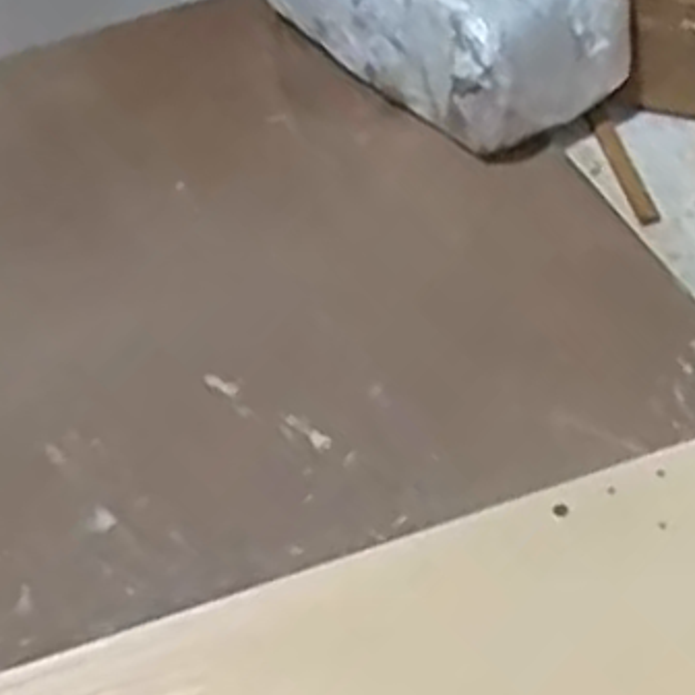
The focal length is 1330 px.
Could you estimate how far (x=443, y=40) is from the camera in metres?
0.796

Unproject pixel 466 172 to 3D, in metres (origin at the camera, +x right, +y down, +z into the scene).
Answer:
(0.075, -0.110, 0.833)

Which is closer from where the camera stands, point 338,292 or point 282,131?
point 338,292

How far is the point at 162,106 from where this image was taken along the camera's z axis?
0.934 m

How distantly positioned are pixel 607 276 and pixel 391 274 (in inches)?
4.94

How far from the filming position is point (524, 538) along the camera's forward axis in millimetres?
397

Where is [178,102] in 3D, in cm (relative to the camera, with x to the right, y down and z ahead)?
(-11.5, -16.9, 93.1)

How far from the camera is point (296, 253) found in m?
0.815

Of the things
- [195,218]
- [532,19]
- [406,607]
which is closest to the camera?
[406,607]

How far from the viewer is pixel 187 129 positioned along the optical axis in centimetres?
91.2

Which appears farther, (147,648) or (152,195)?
(152,195)

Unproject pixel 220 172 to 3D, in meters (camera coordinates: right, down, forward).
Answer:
(-0.082, -0.114, 0.883)

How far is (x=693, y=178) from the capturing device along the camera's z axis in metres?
0.819

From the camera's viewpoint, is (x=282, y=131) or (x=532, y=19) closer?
(x=532, y=19)

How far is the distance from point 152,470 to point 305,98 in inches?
13.12

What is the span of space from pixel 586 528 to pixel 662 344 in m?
0.321

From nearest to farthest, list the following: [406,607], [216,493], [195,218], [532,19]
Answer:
[406,607] → [216,493] → [532,19] → [195,218]

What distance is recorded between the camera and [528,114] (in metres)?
0.837

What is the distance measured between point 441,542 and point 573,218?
0.435 metres

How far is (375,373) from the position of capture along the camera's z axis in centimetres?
72.3

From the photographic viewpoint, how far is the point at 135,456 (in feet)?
2.307

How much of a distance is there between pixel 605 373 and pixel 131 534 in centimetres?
25.3

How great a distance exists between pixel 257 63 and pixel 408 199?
188 mm
